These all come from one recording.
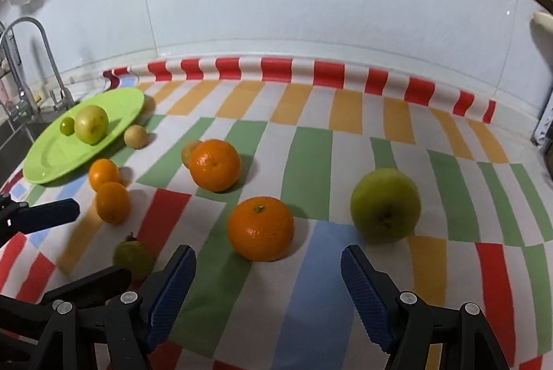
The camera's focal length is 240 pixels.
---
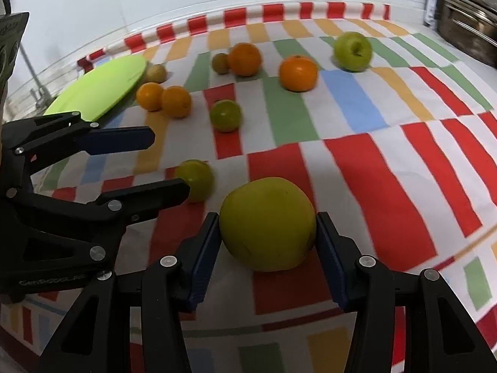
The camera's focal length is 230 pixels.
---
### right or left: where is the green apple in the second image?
right

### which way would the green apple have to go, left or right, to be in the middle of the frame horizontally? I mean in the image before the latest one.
left

